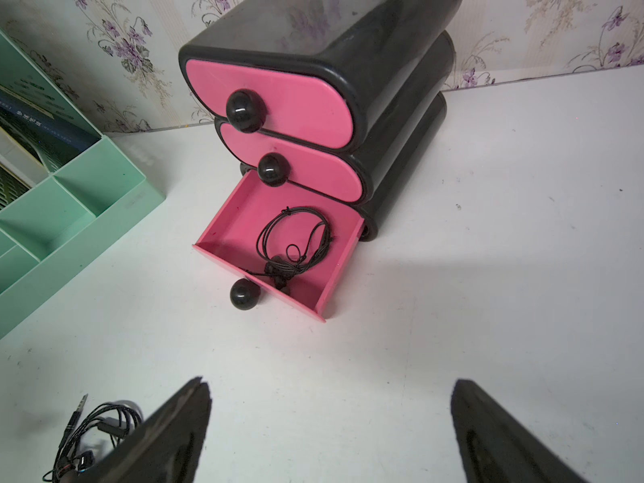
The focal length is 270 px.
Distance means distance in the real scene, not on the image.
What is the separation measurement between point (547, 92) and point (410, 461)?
453mm

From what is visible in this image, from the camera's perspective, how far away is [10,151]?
385 millimetres

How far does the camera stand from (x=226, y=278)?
1.068 feet

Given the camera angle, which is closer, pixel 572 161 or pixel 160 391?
pixel 160 391

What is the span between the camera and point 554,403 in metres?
0.201

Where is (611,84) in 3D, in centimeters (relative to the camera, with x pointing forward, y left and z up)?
(35.0, -37.9, 19.2)

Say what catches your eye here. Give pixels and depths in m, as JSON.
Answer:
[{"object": "open drawer", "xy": [233, 234], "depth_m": 0.345}]

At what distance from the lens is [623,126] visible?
0.312 metres

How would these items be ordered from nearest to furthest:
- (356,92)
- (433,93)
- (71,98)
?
(356,92) < (433,93) < (71,98)

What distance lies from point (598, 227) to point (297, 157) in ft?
0.969

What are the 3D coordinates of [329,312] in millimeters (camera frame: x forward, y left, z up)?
(276, -8, -68)

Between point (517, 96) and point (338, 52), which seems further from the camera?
point (517, 96)

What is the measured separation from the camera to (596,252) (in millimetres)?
248

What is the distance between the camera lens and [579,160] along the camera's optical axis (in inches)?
11.90

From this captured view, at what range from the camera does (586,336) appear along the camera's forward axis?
0.712 ft

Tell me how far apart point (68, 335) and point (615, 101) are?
0.730 meters

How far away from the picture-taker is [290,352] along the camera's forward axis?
0.264m

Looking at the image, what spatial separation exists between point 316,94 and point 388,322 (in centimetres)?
19.2
